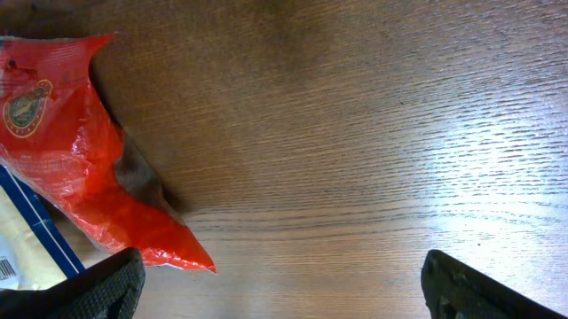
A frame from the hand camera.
**Which one's further back, the surface at x=23, y=159 or the surface at x=476, y=235?**
The surface at x=476, y=235

**From where this photo was taken, how far away is the surface at x=260, y=93?**
About 14.7 centimetres

**Which one is farther, camera-wise: the surface at x=177, y=150 or the surface at x=386, y=286?**
The surface at x=386, y=286

**Nearer to camera: the surface at x=491, y=270, or the surface at x=506, y=213?**
The surface at x=506, y=213

**From the surface at x=386, y=286, how far is the surface at x=260, y=93?**
About 17.2 centimetres

